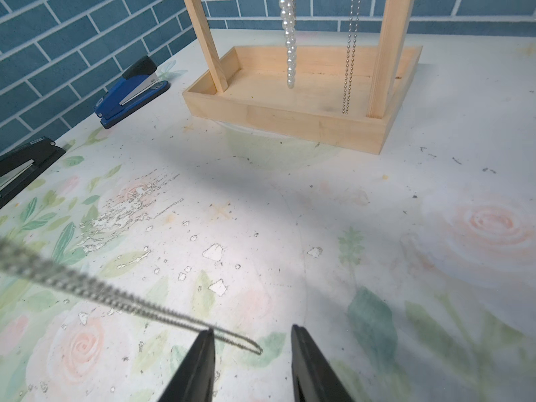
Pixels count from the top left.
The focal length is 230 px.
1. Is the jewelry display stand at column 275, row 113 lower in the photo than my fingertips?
no
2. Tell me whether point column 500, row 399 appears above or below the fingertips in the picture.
below
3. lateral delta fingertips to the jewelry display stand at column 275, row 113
3.6 cm to the right
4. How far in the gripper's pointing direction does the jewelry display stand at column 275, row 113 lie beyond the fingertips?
25.5 cm
